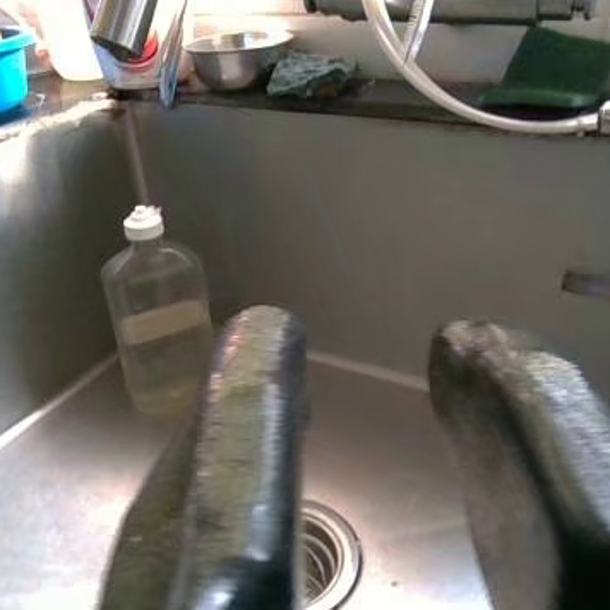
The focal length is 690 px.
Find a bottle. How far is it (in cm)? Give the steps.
Pixel: (156, 292)
Edge pixels: (113, 320), (206, 298)
Size in the image = sqrt((206 - 113)^2 + (320 - 298)^2) = 96 px
True size: about 7.3 cm
Depth = focal length * true size / size in the image = 690 * 7.3 / 96 = 52.5 cm
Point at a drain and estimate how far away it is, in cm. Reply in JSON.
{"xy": [331, 545], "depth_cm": 43.7}
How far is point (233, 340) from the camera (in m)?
0.085
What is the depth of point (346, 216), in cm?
51.3
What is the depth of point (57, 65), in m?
0.595
